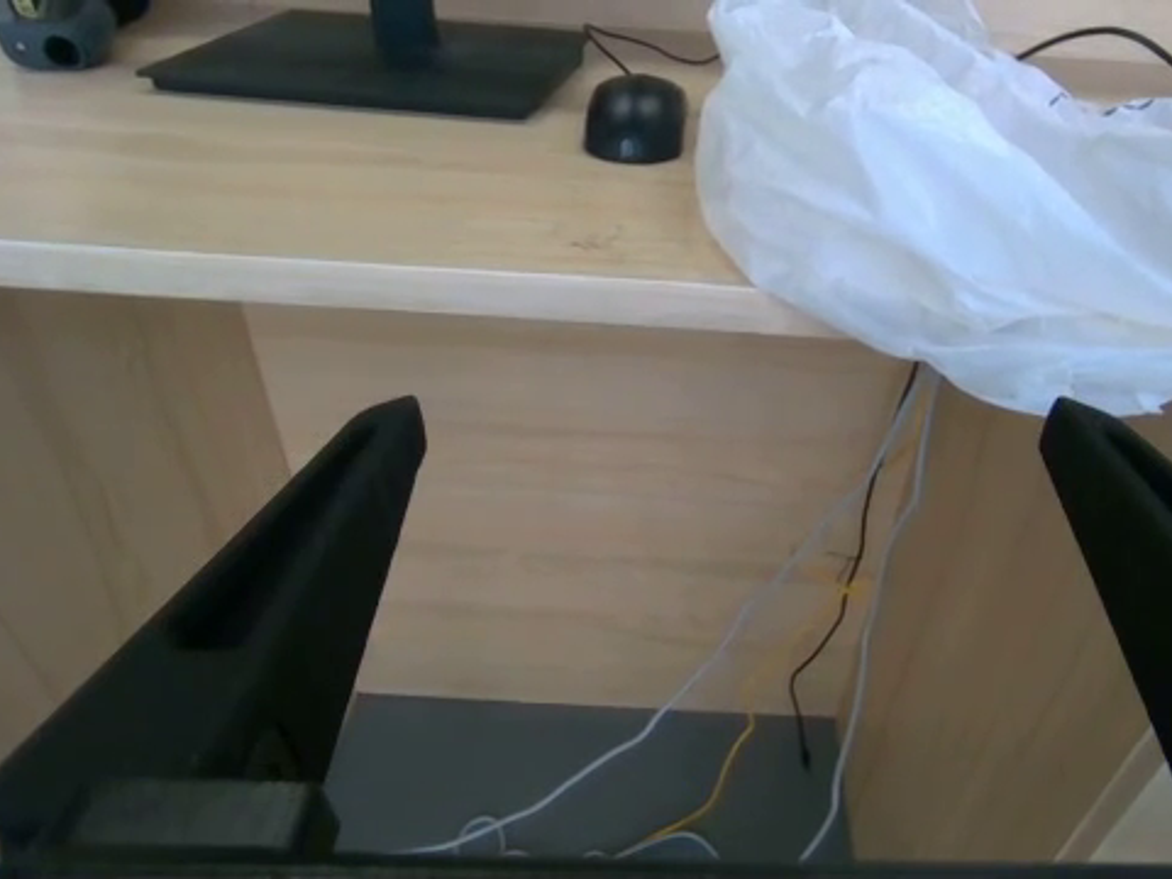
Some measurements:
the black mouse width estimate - 5.0 cm
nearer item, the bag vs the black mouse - the bag
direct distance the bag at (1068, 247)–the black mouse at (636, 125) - 24.0 cm
